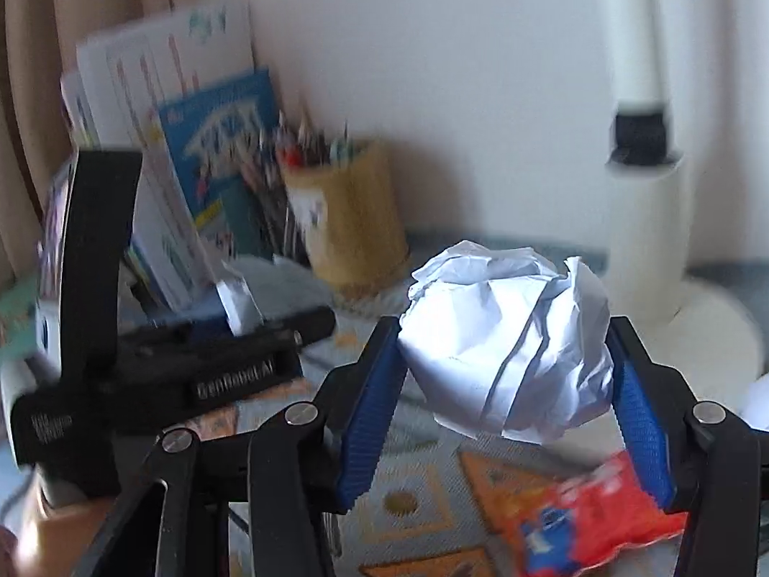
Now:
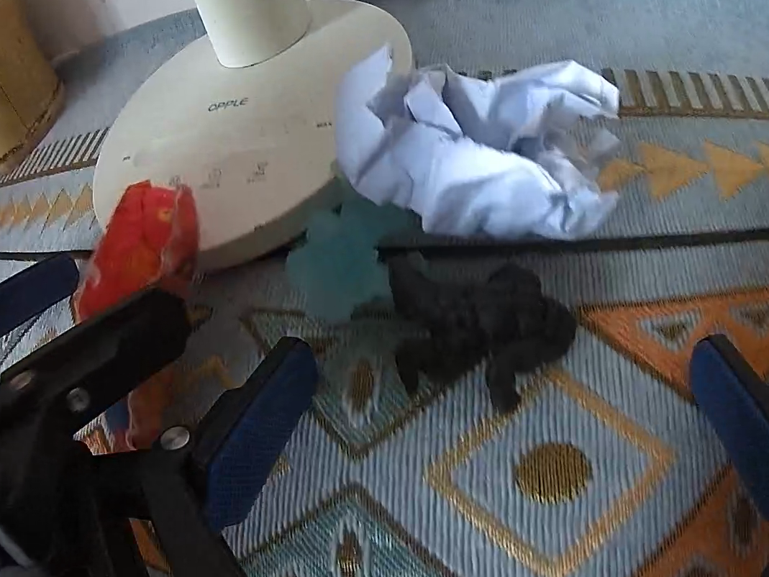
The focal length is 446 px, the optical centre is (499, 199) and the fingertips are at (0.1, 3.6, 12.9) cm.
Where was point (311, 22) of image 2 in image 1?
[684, 300]
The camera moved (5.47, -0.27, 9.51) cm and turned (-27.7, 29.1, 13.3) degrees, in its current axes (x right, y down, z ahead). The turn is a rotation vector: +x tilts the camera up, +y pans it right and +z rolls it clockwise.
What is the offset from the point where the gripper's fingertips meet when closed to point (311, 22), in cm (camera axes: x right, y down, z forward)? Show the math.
Match in image 1: (684, 300)
Lens distortion: too large to triangulate
Depth ≈ 18.1 cm
Right of the camera ≈ -8.7 cm
Down from the camera ≈ -8.2 cm
Offset = (right, down, depth) - fingertips = (-8.7, -8.2, 18.1) - (0.1, 3.6, 12.9) = (-8.8, -11.8, 5.2) cm
If I closed now, would that point be between the fingertips? no
